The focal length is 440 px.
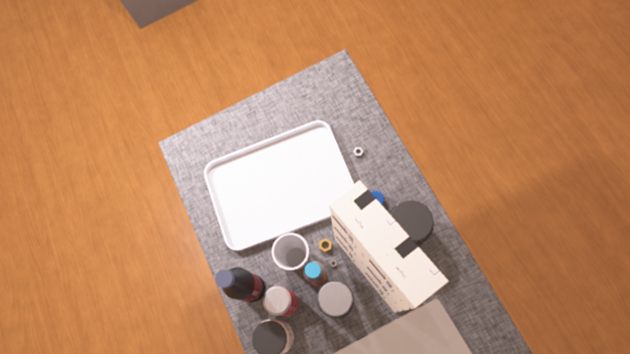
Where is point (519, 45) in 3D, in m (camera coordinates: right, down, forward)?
(0.861, -0.556, 1.988)

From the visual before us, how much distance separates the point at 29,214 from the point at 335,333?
1680 millimetres

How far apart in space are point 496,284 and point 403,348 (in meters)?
0.95

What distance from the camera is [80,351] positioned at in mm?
1717

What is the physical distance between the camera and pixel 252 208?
1007 millimetres

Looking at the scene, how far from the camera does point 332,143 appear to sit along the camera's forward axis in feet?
3.41

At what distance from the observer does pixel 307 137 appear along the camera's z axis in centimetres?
105.0

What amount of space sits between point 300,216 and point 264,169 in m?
0.14

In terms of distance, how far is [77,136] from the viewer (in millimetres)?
2024

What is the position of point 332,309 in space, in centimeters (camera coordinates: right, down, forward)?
(3.2, 24.6, 82.1)

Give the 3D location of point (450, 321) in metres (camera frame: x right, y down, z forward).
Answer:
(0.269, 0.288, 0.894)

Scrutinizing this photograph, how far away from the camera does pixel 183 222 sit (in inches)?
73.06

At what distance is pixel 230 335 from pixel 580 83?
1.74 m

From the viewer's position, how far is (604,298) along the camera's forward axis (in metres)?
1.65

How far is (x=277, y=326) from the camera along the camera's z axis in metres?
0.83

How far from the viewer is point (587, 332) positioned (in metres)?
1.62

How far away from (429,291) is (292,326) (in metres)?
0.39

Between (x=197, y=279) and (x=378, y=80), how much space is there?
1.15 meters
